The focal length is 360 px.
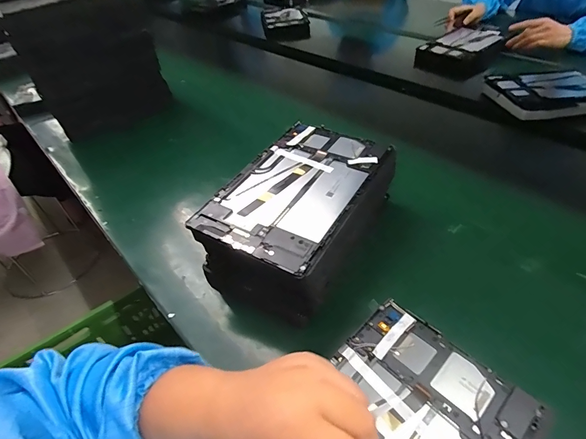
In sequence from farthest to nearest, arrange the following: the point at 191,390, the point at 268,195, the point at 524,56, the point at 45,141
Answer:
the point at 524,56
the point at 45,141
the point at 268,195
the point at 191,390

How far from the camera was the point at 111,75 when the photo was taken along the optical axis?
2.808 ft

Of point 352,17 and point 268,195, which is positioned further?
point 352,17

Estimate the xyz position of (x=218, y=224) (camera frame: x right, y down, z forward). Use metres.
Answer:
(-0.080, 0.006, 0.383)

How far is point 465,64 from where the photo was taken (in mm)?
905

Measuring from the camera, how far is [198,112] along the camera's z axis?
99.4 cm

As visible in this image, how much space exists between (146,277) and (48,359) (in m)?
0.167

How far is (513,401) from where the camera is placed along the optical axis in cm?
28.4

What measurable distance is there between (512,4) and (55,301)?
2054 mm

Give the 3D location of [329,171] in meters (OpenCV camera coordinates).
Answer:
(0.045, -0.060, 0.442)

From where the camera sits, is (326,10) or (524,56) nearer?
(524,56)

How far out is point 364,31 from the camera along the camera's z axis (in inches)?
68.55

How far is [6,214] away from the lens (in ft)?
3.865

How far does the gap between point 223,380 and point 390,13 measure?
1.780 m

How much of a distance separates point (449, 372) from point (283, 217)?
0.214 meters

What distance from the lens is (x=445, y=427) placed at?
27.9 centimetres

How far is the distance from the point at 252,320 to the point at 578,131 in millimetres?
726

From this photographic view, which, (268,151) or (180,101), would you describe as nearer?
(268,151)

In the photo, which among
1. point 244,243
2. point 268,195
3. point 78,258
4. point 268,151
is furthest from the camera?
point 78,258

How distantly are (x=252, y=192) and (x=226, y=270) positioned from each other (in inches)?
4.11

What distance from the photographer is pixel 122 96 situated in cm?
92.4

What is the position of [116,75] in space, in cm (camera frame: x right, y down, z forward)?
(-43.1, -35.2, 86.9)

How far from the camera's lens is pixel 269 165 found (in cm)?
46.2
